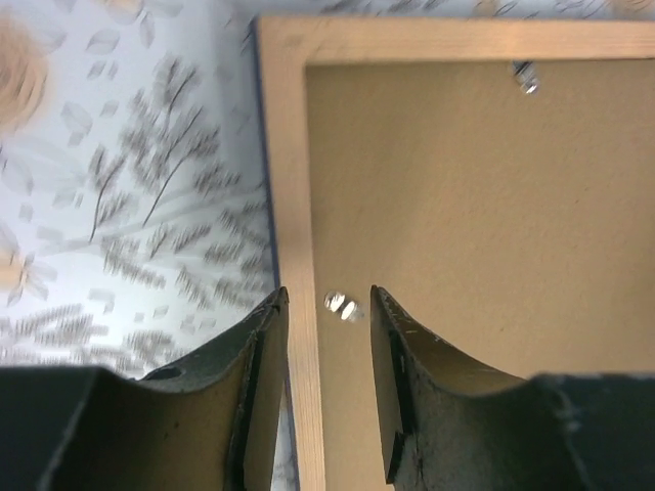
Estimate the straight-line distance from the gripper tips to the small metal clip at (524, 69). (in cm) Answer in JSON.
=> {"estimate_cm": 14.0}
